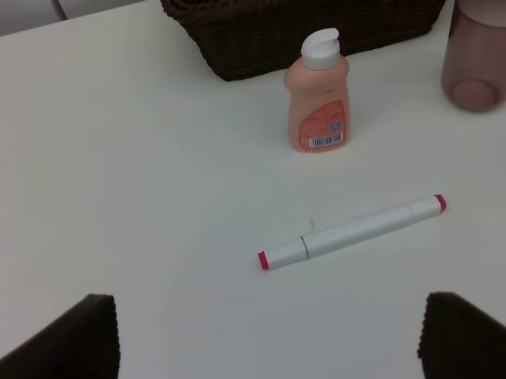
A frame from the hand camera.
How long is the white pink-tipped marker at [351, 230], measured along its longest visible side?
~15.7 cm.
teleop here, will the white pink-tipped marker at [351, 230] fit between the pads at 3.3 cm open?
Yep.
camera to the white pink-tipped marker at [351, 230] distance pls
~38.3 cm.
